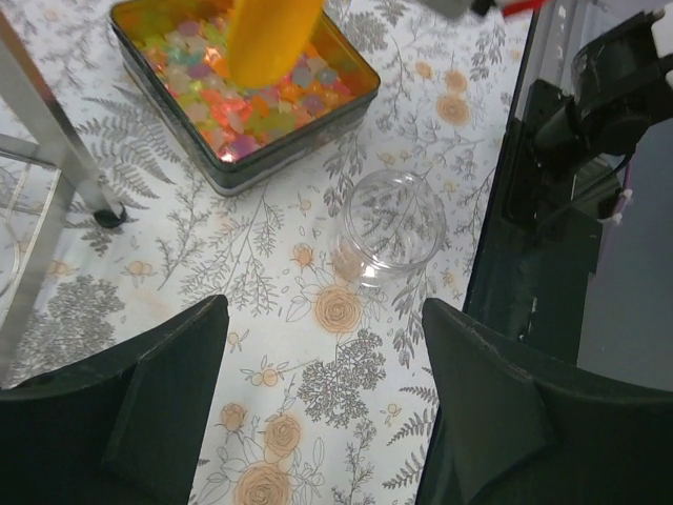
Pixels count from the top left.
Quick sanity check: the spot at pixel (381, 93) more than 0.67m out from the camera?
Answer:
no
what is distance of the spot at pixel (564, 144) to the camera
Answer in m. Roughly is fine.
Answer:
Looks like 0.41m.
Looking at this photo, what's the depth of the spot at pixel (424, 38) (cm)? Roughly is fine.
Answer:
I'd estimate 47cm.
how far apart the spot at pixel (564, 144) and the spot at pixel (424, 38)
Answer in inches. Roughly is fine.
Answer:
Around 8in.
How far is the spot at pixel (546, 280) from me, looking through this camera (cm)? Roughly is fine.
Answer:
About 41cm from the camera.
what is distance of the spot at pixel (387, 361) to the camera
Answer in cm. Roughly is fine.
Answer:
The depth is 34cm.
